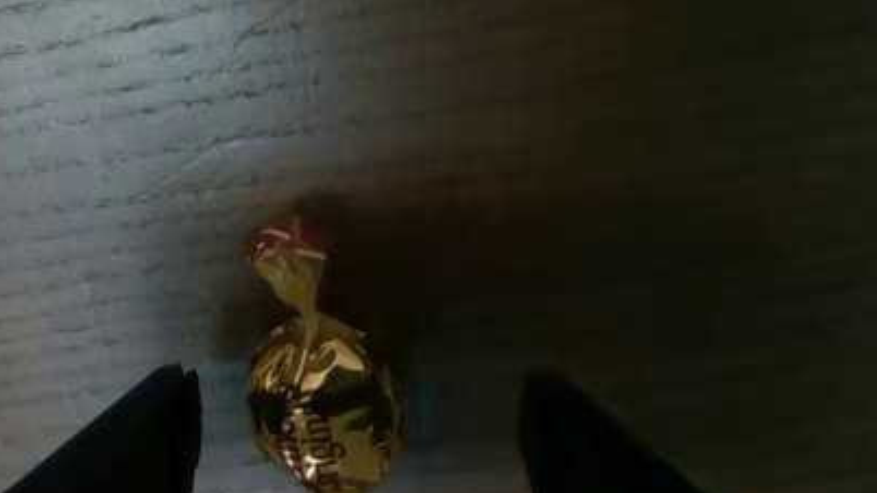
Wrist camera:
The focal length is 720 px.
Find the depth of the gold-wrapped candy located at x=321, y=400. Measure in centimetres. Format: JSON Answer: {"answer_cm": 9.4}
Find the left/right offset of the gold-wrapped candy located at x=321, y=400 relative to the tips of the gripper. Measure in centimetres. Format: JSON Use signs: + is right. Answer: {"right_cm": -0.6}
